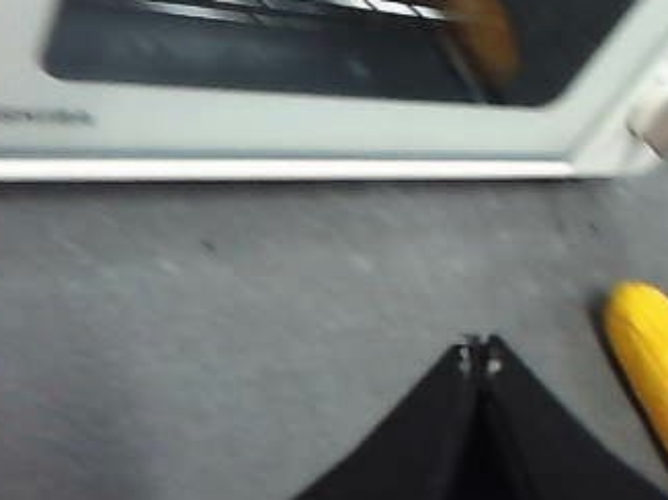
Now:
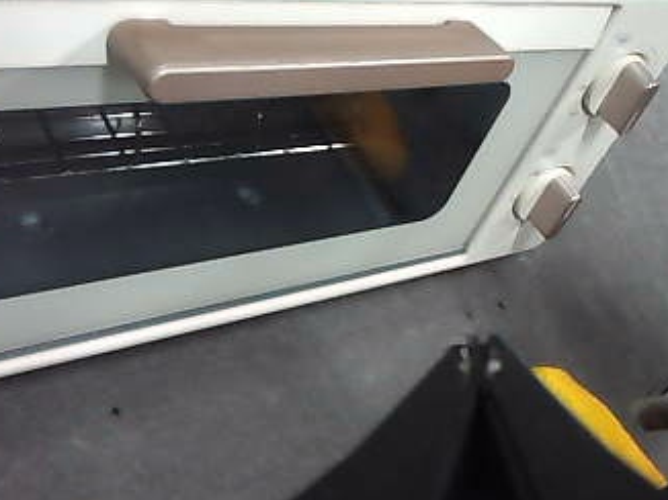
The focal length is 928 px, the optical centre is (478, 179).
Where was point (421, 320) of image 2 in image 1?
[513, 225]
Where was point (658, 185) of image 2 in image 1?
out of view
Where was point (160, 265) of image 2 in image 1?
[279, 92]
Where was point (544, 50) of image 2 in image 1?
out of view
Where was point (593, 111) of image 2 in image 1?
out of view
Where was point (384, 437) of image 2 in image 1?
on the gripper
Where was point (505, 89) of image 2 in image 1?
out of view
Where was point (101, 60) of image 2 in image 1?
out of view
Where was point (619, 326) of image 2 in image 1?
out of view
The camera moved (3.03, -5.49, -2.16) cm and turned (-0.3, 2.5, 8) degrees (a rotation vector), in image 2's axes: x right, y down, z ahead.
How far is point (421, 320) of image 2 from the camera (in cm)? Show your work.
Match in image 1: (513, 225)
Lens distortion: small
Corrected for the turn = (513, 225) rotated by (0.3, -2.5, -8) degrees = (478, 218)
Parallax in y = 218 - 320 = -102 px
Pixels from centre = 218 - 179 = 39 px
Depth = (focal length * move down - pixels from centre * move ahead) / parallax = (928 * (-5.49) - 39 * (-2.16)) / (-102) = (-5094.72 - (-84.24)) / (-102) = -5010.48 / (-102) = 49.1 cm
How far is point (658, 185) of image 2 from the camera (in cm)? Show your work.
Match in image 1: out of view, so can't triangulate
Estimated depth: about 69.2 cm
